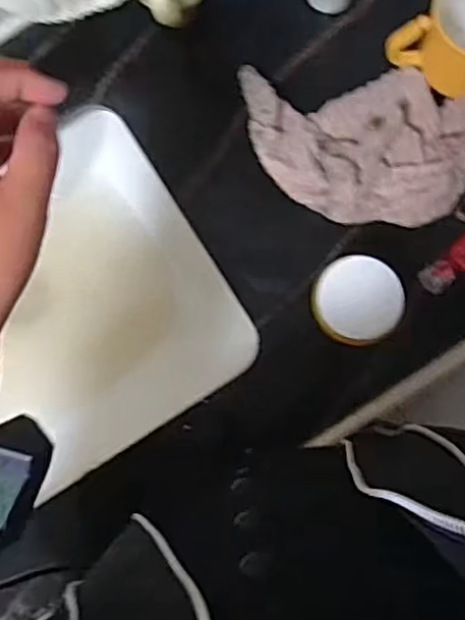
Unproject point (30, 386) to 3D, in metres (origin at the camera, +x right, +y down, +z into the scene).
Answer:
(-0.228, 0.084, 0.754)

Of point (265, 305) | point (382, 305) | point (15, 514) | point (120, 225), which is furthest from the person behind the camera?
point (120, 225)

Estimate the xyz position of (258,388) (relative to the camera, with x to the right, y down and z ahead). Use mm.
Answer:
(27, 76, 646)

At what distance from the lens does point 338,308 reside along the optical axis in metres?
0.532

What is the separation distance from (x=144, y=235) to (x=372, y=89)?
0.290m

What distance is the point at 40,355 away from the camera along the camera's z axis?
0.752m

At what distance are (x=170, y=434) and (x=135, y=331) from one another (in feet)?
0.494

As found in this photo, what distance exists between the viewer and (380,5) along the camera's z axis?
2.098 feet

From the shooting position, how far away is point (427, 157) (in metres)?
0.560

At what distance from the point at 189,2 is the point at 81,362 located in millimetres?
400

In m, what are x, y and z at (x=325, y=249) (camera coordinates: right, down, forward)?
(0.086, -0.057, 0.595)

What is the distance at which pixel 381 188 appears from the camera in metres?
0.563

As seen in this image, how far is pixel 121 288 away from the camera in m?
0.732

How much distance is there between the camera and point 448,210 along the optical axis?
57.0cm

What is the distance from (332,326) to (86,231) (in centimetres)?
34.0

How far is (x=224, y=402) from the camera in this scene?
0.639 meters

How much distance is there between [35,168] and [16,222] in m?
0.027

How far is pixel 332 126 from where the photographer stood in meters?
0.595

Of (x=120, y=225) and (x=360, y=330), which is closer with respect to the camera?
(x=360, y=330)

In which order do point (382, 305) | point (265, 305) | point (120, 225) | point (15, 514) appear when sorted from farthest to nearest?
point (120, 225)
point (265, 305)
point (382, 305)
point (15, 514)

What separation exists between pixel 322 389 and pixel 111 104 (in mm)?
350

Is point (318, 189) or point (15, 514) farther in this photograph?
point (318, 189)
